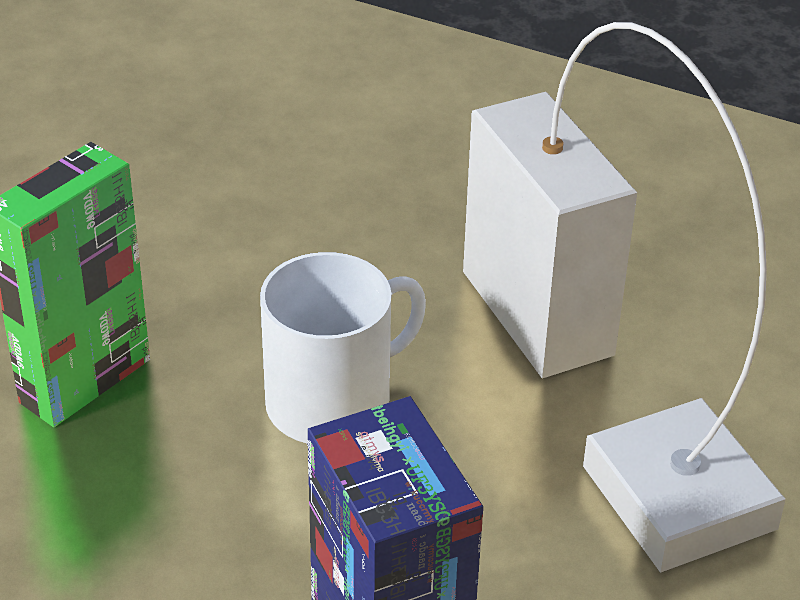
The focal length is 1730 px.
Out of point (381, 29) and point (486, 192), closest to the camera is point (486, 192).
Out of point (464, 204) and the mug located at (331, 363), closest to the camera is the mug located at (331, 363).
Out of point (265, 121) and the box located at (72, 282), closest to the camera is the box located at (72, 282).
From where the picture was taken, point (670, 452) is about 3.8 feet away.
